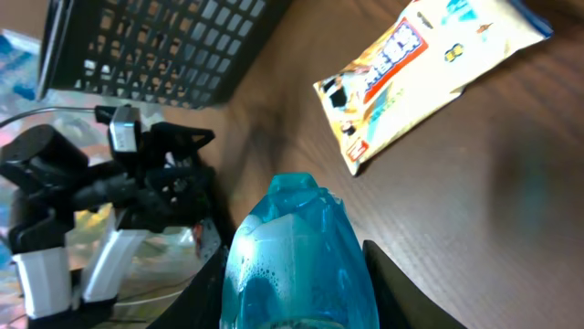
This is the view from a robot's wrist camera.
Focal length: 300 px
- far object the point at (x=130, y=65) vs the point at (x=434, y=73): the point at (x=130, y=65)
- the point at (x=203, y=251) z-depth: 51.0 centimetres
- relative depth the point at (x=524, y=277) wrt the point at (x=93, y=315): -26.8 centimetres
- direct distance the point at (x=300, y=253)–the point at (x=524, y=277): 25.1 centimetres
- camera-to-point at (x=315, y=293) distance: 6.8 centimetres
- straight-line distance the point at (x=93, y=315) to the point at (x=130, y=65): 42.2 centimetres
